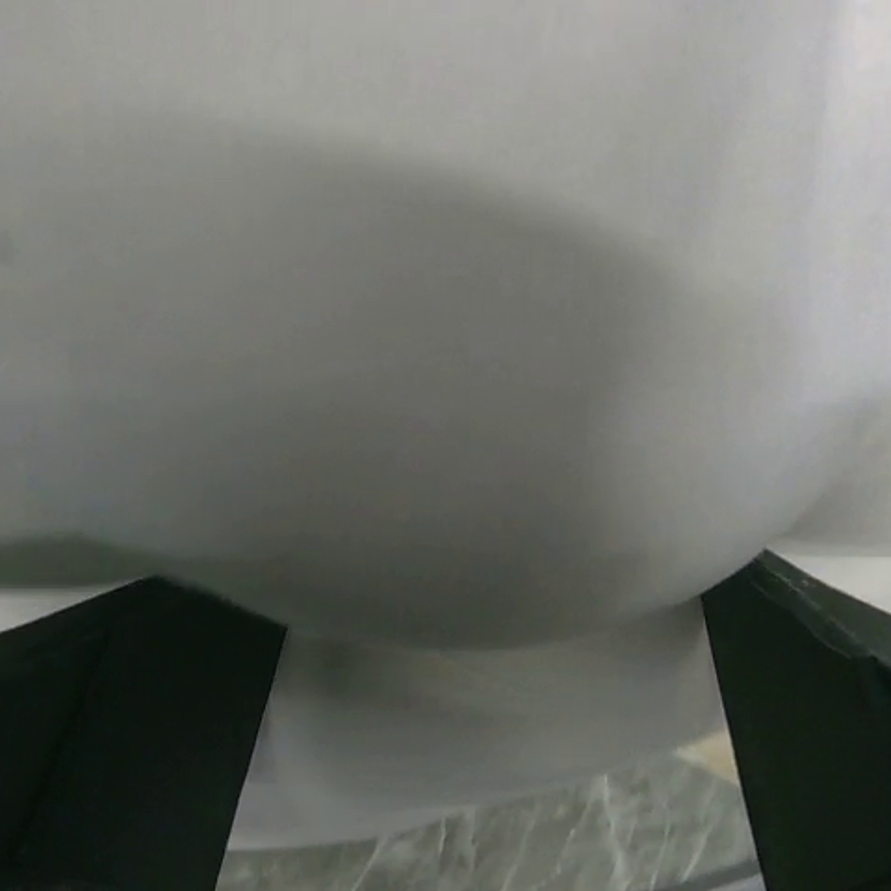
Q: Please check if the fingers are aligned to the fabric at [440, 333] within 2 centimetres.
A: No.
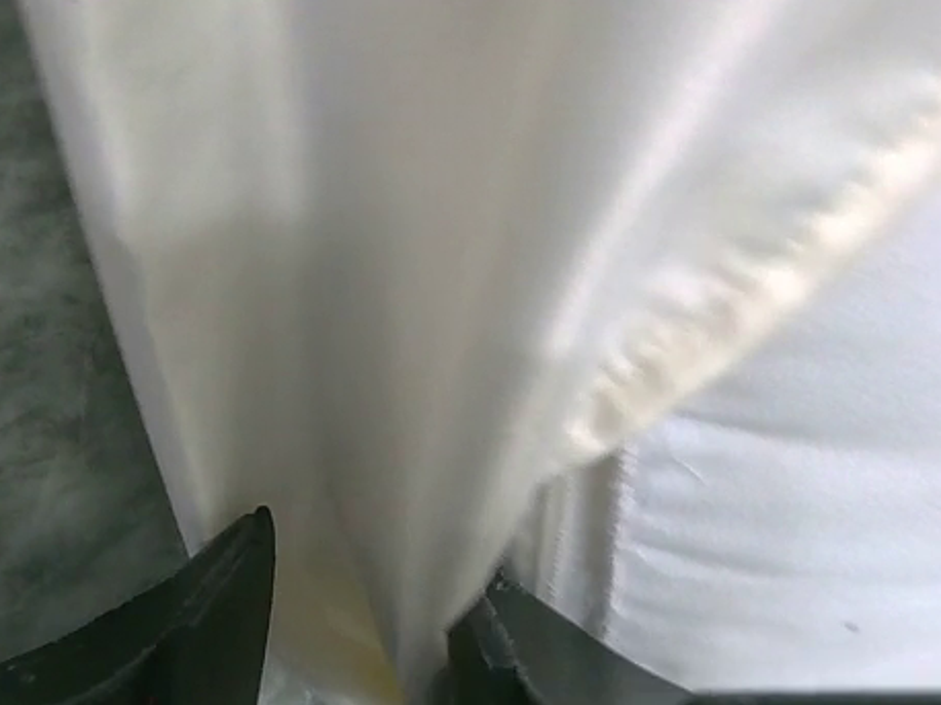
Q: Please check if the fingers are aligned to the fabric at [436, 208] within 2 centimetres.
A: No.
